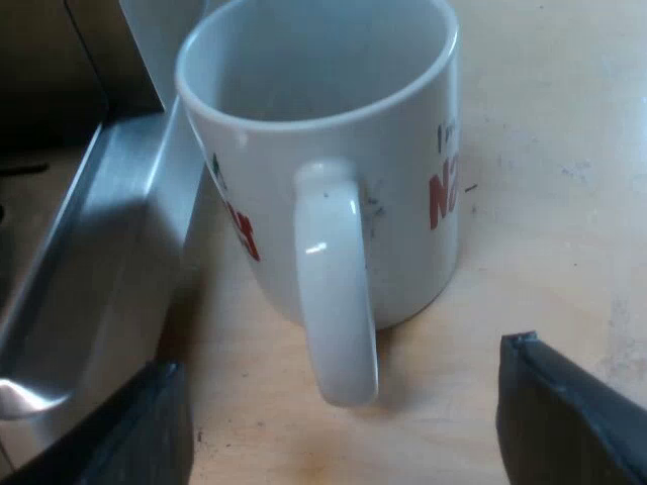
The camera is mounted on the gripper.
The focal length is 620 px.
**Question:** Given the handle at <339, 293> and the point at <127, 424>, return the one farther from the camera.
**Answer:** The handle at <339, 293>

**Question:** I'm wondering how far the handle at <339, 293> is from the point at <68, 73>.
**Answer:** 5.9 inches

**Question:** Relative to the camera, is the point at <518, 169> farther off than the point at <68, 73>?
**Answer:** Yes

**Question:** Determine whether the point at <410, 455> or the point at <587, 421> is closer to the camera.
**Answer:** The point at <587, 421>

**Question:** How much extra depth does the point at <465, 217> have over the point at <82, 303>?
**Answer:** 2.8 inches

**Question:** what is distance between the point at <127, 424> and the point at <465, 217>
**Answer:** 7.5 inches

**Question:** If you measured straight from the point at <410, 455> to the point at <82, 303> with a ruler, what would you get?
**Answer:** 4.3 inches

